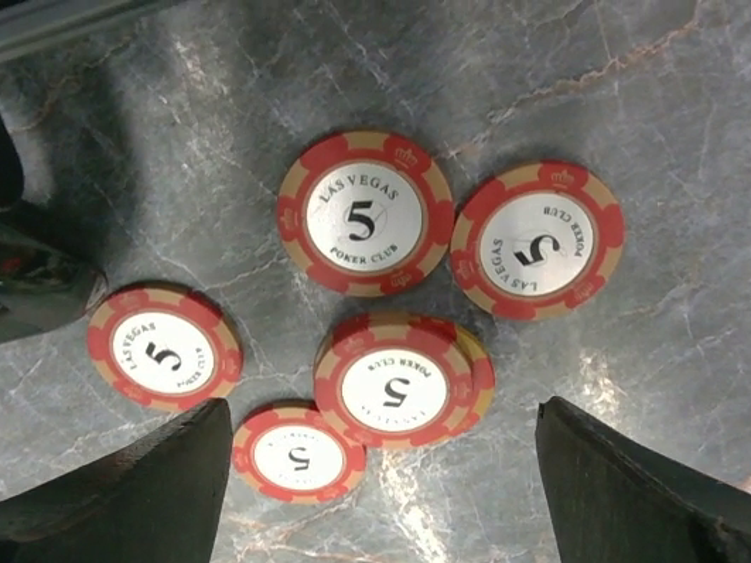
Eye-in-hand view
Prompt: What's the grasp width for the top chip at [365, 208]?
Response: 1.5 inches.

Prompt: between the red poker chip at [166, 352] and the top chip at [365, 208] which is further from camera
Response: The red poker chip.

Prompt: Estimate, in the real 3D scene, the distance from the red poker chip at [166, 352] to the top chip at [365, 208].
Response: 2.6 inches.

